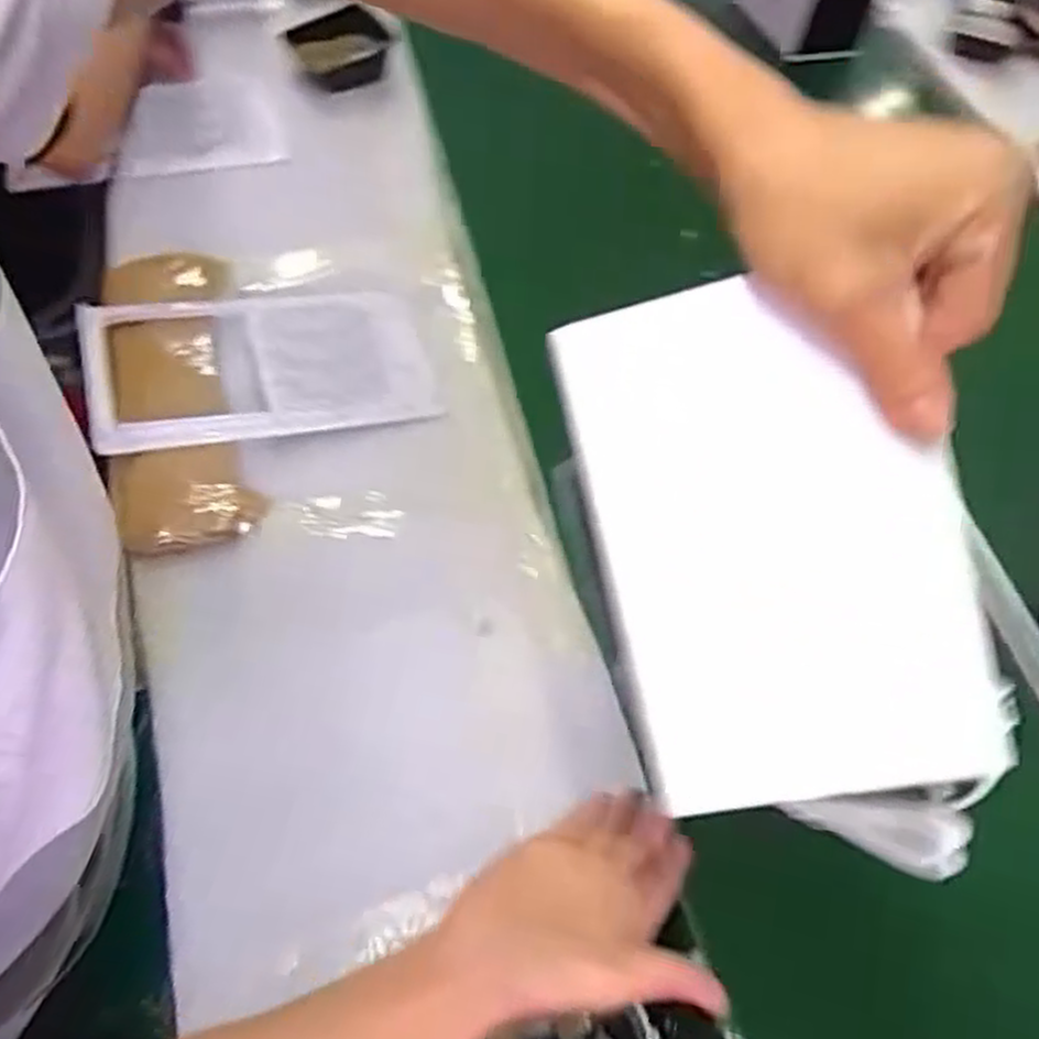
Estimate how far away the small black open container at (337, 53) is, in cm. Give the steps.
Endpoints: (299, 69), (392, 32)
Actual span ~ 15.2 cm
Apparent span = sqrt((392 - 299)**2 + (69 - 32)**2) = 100 px
Focal length ~ 860 px
Distance from the camera = focal length * actual span / apparent span = 860 * 15.2 / 100 = 130.7 cm
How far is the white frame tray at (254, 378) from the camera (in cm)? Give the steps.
Endpoints: (84, 385), (423, 345)
Actual span ~ 37.4 cm
Apparent span = sqrt((423 - 84)**2 + (385 - 345)**2) = 341 px
Distance from the camera = focal length * actual span / apparent span = 860 * 37.4 / 341 = 94.3 cm
